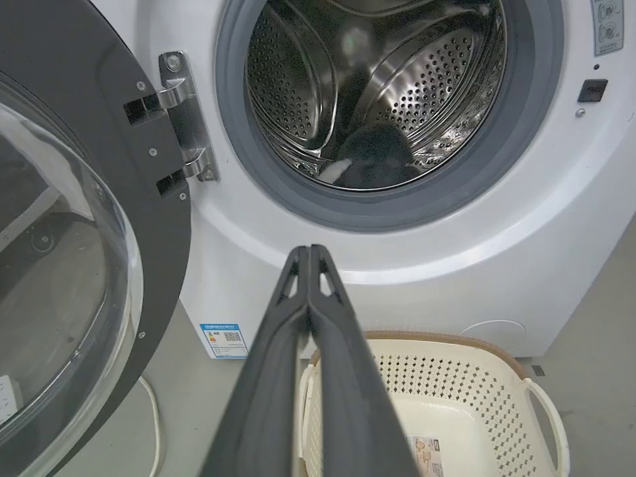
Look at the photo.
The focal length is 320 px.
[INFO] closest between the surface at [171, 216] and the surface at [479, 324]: the surface at [171, 216]
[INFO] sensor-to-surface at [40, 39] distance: 235 mm
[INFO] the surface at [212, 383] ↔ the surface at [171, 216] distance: 420 mm
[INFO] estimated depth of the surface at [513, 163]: 405 mm
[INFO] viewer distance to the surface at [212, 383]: 638 mm
